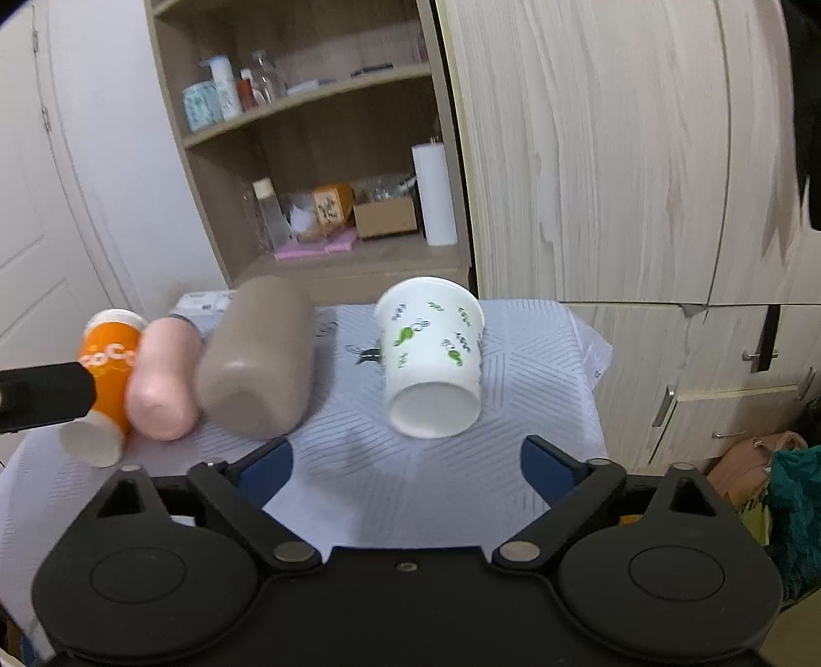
Q1. Would a 0.03 m slot accommodate the paper cup near [431, 322] widthwise?
A1. nope

Q2. Depth of the orange cup near [92, 438] from the viewer? I need it in m. Round it.
A2. Its depth is about 0.22 m.

Q3. In the real world, how long is the paper cup near [431, 322]? I need it in m. Round it.
A3. Somewhere around 0.10 m.

Q4. What is the depth value of the pink cup near [160, 404]? I need it in m. Round it.
A4. Roughly 0.23 m from the viewpoint.

